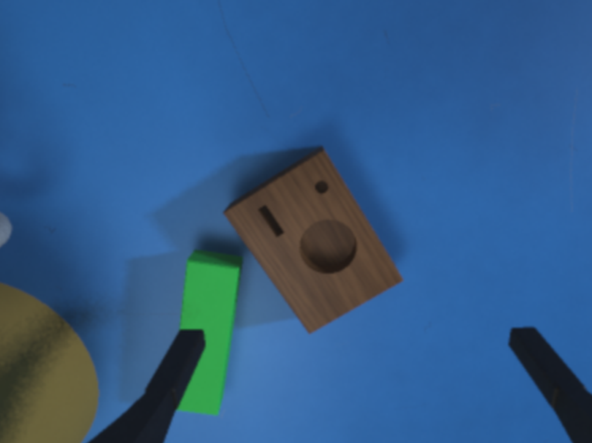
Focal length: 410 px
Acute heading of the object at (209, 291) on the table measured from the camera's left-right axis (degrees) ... 80
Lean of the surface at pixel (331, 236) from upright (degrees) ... 90
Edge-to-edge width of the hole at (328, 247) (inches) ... 1
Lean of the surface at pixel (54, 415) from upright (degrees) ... 1
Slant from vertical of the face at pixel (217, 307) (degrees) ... 90
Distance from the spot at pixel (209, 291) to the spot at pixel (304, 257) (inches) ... 2
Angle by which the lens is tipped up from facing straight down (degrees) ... 16
